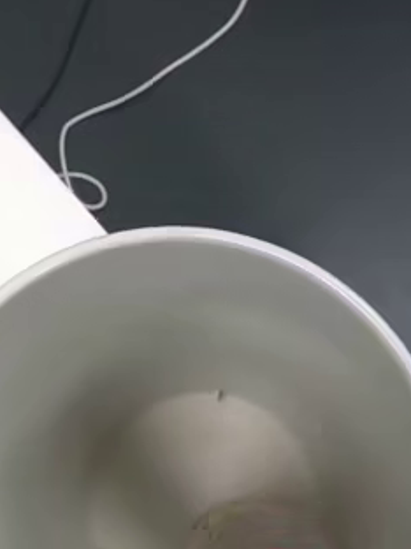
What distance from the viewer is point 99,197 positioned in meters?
1.393

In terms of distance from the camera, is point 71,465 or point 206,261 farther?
point 71,465

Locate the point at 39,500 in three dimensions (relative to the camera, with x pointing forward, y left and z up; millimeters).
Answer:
(367, 91, -124)

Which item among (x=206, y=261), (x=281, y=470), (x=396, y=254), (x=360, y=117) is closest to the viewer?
(x=206, y=261)

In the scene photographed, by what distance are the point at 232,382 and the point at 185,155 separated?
1.023m

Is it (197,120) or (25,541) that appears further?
(197,120)

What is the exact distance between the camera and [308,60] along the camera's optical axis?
1.461 m

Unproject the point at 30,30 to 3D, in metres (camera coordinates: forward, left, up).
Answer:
(1.549, 0.384, 0.532)

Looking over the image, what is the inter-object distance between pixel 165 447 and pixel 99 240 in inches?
8.78

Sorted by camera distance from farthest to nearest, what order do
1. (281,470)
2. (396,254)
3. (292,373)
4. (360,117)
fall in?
(360,117) > (396,254) > (281,470) > (292,373)

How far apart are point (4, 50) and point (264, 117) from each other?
0.595m

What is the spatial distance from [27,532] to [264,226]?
104.1 centimetres

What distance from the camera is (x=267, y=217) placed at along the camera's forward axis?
1.348m

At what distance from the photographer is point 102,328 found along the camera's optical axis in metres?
0.337

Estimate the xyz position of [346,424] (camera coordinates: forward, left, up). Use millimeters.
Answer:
(334, -69, -73)

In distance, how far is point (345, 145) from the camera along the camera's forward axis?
1386 millimetres

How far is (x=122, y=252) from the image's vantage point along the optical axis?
0.932 ft

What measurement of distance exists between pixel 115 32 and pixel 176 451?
125.4 cm

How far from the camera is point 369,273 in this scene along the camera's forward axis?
4.234 ft

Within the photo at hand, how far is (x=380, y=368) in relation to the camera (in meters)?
0.272

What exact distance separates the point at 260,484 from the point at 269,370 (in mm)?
103

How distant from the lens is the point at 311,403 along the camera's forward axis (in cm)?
37.0

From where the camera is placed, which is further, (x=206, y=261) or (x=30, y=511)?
(x=30, y=511)
